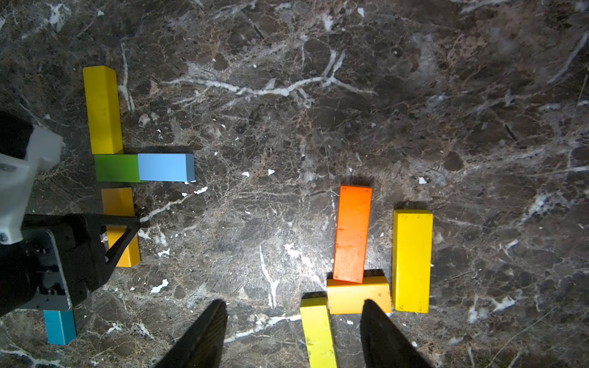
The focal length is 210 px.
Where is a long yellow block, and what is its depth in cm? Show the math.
Location: (318, 334)
Endpoints: (304, 335), (331, 331)
Apparent size = √((331 − 304)² + (335 − 331)²) = 27 px
Real size ≈ 2.9 cm
Distance = focal length × real size / apparent size = 210 × 2.9 / 27 = 22.6 cm
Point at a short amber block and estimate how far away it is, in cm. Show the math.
Location: (356, 294)
Endpoints: (327, 295), (390, 294)
Apparent size = √((390 − 327)² + (295 − 294)²) = 63 px
Real size ≈ 6.1 cm
Distance = focal length × real size / apparent size = 210 × 6.1 / 63 = 20.3 cm
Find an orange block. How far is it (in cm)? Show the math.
Location: (352, 234)
Endpoints: (347, 281), (356, 186)
Apparent size = √((356 − 347)² + (281 − 186)²) = 95 px
Real size ≈ 8.9 cm
Distance = focal length × real size / apparent size = 210 × 8.9 / 95 = 19.7 cm
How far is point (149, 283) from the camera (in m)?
0.266
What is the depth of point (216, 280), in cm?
24.8
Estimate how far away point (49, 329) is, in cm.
28.5
